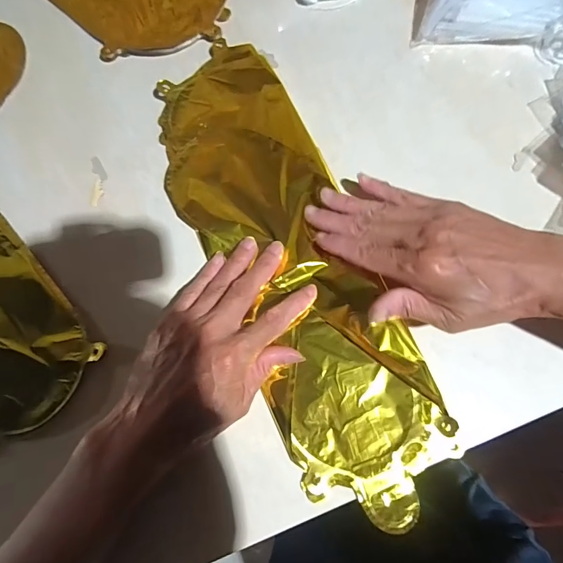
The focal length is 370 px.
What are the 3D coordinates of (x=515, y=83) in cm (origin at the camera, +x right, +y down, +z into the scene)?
(22.8, -19.3, 36.3)

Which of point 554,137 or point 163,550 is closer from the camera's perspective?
point 163,550

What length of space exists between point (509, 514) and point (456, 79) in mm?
480

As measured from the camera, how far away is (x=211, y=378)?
0.26m

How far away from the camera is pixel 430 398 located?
0.29 m

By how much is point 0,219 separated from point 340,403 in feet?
1.12

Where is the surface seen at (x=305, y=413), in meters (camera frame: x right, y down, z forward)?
(0.019, 0.103, 0.291)

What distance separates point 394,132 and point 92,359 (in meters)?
0.34

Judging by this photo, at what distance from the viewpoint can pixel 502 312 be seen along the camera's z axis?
254 mm

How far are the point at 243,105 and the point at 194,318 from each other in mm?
209

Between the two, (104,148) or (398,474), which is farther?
(104,148)

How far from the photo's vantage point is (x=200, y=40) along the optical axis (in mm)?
376

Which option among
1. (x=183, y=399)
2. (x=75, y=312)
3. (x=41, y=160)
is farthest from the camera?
(x=41, y=160)

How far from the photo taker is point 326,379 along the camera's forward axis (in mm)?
297

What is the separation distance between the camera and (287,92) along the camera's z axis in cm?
35.8

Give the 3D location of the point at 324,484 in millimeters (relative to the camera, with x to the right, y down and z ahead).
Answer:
(32, 152, 279)

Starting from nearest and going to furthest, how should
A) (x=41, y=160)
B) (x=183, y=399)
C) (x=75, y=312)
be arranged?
(x=183, y=399)
(x=75, y=312)
(x=41, y=160)

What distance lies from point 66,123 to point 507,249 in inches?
15.74

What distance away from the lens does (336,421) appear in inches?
11.38

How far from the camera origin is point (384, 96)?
0.37 metres

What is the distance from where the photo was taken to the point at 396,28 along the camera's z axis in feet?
1.24

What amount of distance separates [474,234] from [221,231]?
0.20 meters

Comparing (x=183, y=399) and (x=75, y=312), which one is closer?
(x=183, y=399)
